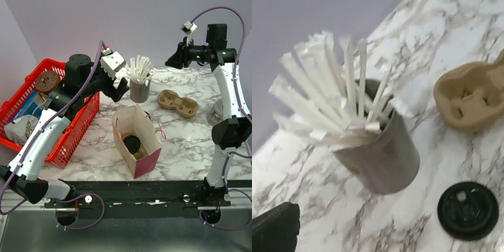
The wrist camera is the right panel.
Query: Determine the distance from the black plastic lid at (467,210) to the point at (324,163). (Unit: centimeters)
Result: ~26.2 cm
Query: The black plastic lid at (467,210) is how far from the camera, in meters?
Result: ~0.501 m
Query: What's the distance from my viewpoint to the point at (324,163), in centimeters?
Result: ~63.5 cm
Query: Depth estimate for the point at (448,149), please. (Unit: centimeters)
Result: ~57.8 cm
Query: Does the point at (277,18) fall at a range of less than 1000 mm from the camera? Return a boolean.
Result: true
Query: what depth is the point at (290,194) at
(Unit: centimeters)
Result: ~62.0 cm
